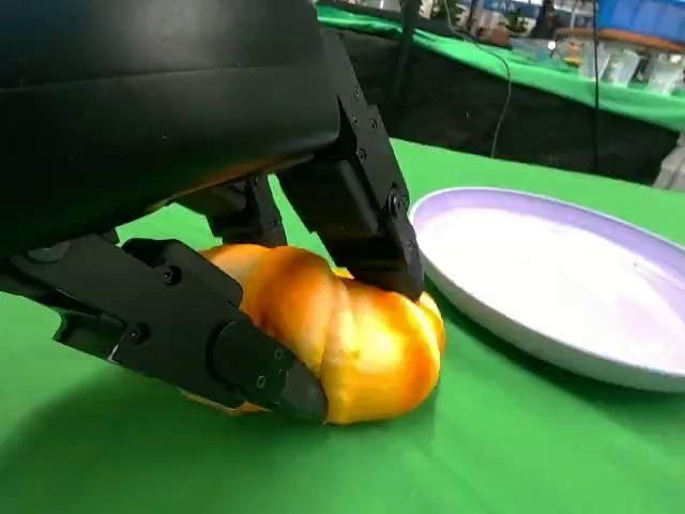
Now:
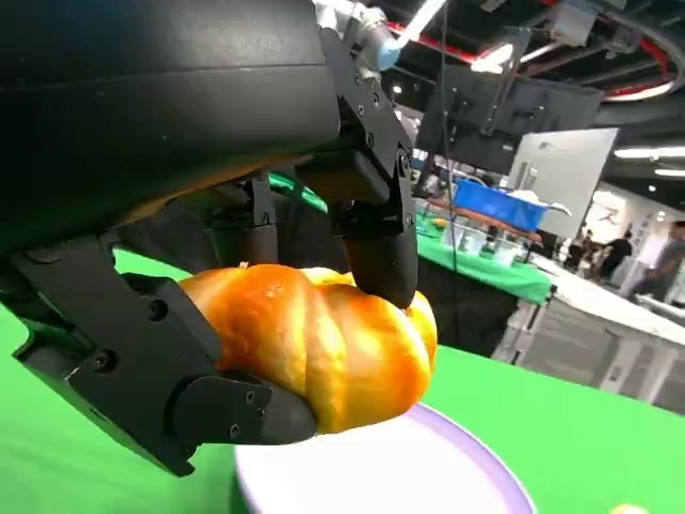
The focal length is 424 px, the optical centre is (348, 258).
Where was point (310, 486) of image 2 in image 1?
[490, 277]
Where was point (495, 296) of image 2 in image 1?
[647, 133]
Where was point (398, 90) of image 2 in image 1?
out of view
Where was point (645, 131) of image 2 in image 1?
out of view
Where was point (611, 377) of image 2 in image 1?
out of view
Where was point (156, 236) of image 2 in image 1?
hidden
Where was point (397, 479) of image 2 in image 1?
[579, 276]
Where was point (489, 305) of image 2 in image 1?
[639, 145]
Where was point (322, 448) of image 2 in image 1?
[492, 249]
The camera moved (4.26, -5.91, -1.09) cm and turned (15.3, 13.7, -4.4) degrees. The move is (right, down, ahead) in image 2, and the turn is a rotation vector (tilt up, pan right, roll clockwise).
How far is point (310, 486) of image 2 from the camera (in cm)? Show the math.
In image 1: (490, 277)
Lens distortion: small
Without the rotation = (490, 277) rotated by (-15.3, -13.7, 4.4) degrees = (381, 398)
Shift in y = 398 - 486 = -88 px
Pixels from centre = 398 - 258 = 140 px
Depth = (focal length · move down - pixels from centre · move ahead) / shift = (424 · (-5.91) - 140 · (-1.09)) / (-88) = (-2505.84 - (-152.6)) / (-88) = -2353.24 / (-88) = 26.7 cm
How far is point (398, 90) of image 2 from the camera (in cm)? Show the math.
In image 1: out of view, so can't triangulate
Estimated depth ≈ 589.6 cm
